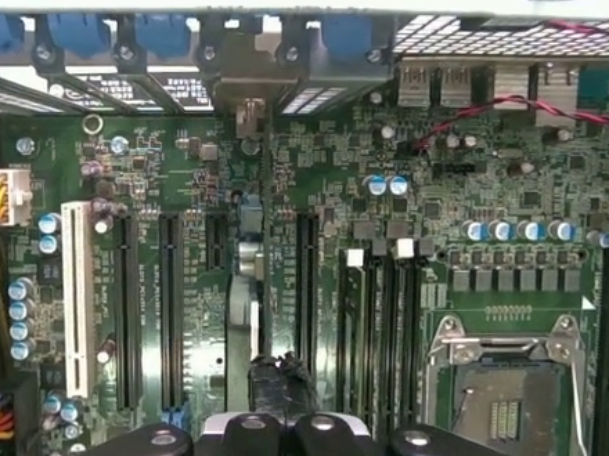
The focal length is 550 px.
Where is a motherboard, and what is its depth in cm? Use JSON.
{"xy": [426, 274], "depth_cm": 25.0}
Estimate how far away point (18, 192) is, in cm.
22.5
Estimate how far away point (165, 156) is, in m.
0.243
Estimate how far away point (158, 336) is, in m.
0.250
